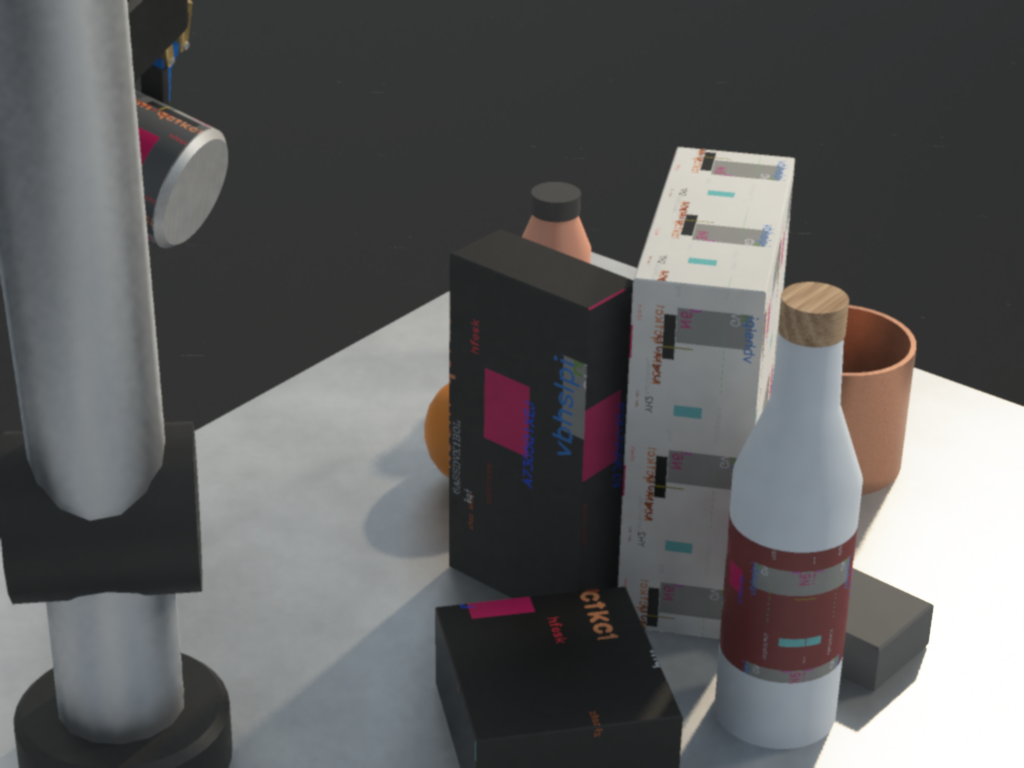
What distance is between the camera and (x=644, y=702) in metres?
0.999

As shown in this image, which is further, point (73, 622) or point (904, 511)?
point (904, 511)

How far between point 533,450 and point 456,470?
0.062 meters

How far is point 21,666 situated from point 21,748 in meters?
0.107

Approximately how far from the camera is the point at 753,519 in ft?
3.249

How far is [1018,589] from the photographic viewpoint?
1.165m

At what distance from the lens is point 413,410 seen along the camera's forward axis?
1.319 metres

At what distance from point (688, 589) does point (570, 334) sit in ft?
0.517

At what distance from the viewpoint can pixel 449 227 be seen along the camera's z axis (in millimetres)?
2994

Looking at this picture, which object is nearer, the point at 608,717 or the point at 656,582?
the point at 608,717

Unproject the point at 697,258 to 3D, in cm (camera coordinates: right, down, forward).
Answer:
(9.0, -6.1, 104.7)

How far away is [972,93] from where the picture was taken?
3.451 meters

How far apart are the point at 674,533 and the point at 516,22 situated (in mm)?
2695

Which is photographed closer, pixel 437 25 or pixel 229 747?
pixel 229 747

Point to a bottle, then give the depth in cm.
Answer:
(791, 538), 98.5 cm

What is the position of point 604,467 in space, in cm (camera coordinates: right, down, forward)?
(4.7, 4.2, 109.1)

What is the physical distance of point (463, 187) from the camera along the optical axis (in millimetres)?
3109

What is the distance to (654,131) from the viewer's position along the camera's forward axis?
3297 mm
